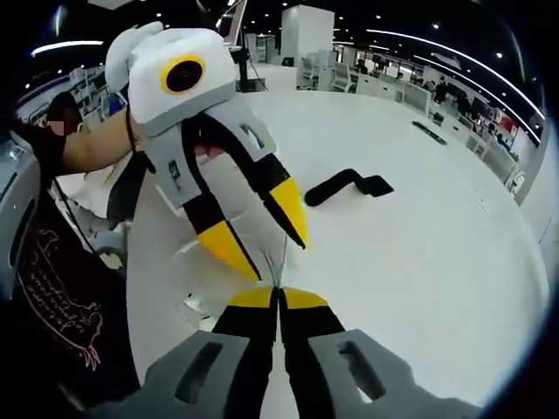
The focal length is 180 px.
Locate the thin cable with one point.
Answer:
(284, 252)

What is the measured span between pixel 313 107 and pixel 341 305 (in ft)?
1.59

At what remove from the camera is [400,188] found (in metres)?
0.23

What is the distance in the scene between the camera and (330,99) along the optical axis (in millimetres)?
553

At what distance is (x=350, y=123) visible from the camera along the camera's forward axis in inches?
15.17

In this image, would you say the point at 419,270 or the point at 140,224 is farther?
the point at 140,224

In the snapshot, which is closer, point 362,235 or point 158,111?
point 158,111

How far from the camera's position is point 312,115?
1.315 feet

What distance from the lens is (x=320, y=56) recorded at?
2816 millimetres

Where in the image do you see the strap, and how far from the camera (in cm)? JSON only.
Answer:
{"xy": [329, 188], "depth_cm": 19.9}

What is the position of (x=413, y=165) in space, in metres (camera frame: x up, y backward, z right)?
(0.083, -0.278, 0.260)

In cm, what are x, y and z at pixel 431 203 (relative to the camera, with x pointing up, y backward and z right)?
(0.7, -20.7, 23.0)

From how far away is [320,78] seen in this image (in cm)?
298.8

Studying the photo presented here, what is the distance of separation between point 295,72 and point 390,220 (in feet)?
7.59

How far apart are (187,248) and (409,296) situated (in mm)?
221

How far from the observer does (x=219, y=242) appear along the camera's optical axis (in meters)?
0.12

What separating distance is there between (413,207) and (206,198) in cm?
24.7

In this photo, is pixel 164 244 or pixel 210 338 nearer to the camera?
pixel 210 338

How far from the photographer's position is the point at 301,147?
285 mm
